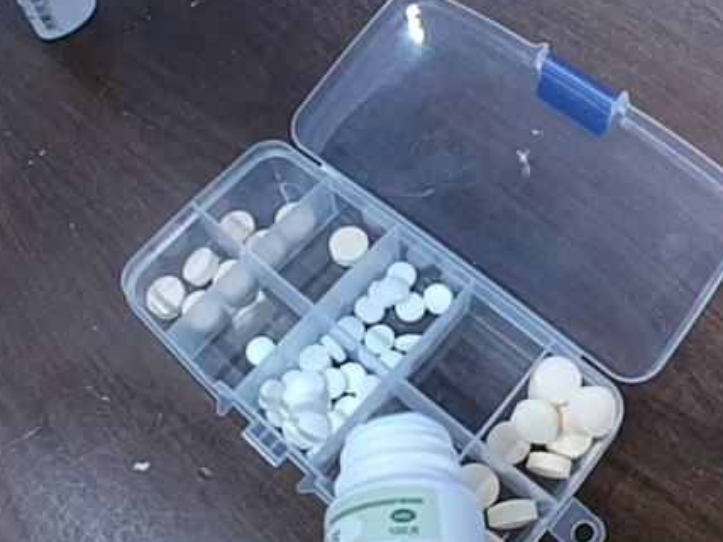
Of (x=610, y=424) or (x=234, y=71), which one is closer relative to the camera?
(x=610, y=424)

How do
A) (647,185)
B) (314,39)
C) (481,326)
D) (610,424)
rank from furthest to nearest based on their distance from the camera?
(314,39) > (647,185) > (481,326) > (610,424)

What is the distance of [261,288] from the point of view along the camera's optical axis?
0.497 ft

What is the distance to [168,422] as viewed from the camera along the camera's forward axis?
14.9 centimetres

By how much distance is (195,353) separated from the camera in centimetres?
15.3

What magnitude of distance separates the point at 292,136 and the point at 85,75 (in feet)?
0.381

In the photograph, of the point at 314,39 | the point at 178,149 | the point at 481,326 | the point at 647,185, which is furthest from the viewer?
the point at 314,39

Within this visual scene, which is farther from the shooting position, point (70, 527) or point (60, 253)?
point (60, 253)

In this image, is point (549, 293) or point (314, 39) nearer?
point (549, 293)

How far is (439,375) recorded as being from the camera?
0.148 meters

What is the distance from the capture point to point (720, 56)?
20.1 cm

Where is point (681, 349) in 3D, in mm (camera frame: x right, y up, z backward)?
(92, -22, -147)

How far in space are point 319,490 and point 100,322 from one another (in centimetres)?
8.7

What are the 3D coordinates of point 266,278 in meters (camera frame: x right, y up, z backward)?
(-0.025, -0.002, -0.150)

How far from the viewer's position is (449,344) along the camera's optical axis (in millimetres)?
151

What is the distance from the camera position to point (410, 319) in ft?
0.505

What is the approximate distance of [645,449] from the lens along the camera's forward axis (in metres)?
0.135

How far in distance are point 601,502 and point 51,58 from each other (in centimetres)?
27.8

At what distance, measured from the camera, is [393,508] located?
0.279ft

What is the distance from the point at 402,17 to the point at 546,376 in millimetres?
154

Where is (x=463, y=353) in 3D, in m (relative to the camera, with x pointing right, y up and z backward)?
(0.027, -0.022, -0.150)

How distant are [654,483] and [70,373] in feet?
0.561

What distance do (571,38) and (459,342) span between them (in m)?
0.138
